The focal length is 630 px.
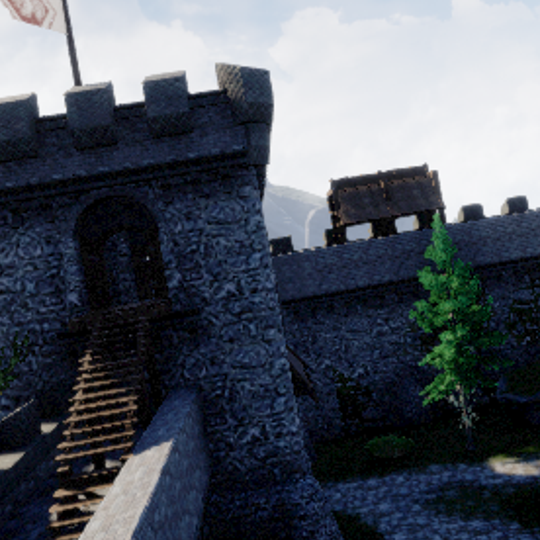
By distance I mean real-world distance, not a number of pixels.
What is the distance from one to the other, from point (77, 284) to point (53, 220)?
2296 millimetres

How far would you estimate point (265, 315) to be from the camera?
2153 centimetres

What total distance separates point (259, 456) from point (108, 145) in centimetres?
1156

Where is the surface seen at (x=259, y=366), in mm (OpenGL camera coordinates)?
(-332, -3217, -21601)

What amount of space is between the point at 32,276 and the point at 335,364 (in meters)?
19.3

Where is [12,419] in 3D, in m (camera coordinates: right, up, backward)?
(-6.83, -3.92, -17.42)

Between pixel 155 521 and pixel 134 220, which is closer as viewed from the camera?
pixel 155 521

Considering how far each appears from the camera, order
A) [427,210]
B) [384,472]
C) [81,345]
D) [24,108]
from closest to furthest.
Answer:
[24,108] < [81,345] < [384,472] < [427,210]

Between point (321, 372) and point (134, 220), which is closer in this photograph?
point (134, 220)

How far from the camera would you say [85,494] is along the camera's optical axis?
14.8 meters

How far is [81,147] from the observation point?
20.4 meters

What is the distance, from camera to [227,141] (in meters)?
20.8

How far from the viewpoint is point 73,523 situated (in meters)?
13.7

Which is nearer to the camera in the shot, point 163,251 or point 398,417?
point 163,251

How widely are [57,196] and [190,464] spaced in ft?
32.8

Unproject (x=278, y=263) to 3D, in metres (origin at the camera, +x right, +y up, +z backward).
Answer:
(0.53, 0.49, -35.08)

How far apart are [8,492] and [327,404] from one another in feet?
74.4

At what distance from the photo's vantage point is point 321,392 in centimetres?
3594

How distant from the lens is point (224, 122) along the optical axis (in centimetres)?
2076

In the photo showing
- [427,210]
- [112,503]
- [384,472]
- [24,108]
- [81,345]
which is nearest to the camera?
[112,503]

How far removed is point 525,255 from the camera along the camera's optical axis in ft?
116

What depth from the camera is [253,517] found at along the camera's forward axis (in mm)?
21267

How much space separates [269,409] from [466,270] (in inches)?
462
